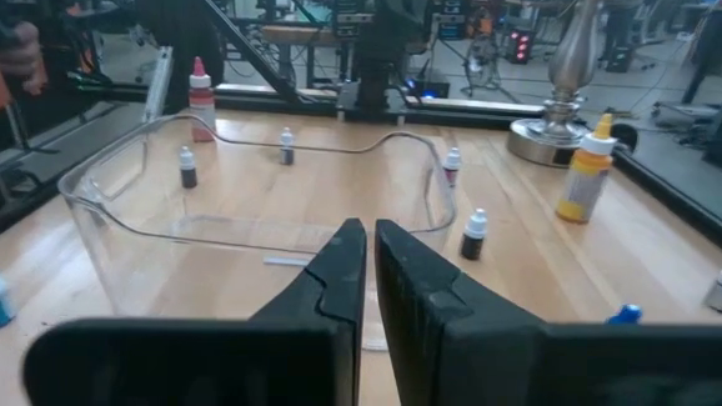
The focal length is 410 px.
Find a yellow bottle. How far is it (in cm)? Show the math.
Location: (592, 161)
Edges: (572, 221), (608, 114)
Apparent span = sqrt((608 - 572)^2 + (221 - 114)^2) = 113 px
Real span: about 11.8 cm
Distance = focal length * real span / apparent span = 410 * 11.8 / 113 = 42.8 cm
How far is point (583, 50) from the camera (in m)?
0.552
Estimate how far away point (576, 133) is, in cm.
59.5
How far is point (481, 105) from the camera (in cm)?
78.1
